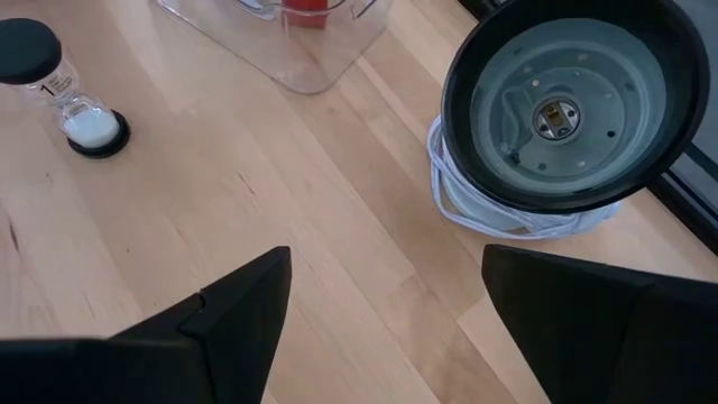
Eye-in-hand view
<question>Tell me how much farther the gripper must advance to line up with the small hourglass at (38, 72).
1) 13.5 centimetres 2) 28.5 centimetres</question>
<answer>1</answer>
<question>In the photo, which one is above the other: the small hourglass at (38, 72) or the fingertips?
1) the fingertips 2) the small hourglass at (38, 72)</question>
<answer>2</answer>
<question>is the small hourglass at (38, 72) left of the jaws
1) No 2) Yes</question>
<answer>2</answer>
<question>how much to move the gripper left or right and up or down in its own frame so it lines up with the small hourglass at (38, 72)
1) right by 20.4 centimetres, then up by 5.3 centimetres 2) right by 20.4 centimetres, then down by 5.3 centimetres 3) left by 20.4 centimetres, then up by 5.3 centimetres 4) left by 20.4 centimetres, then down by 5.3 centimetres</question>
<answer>3</answer>
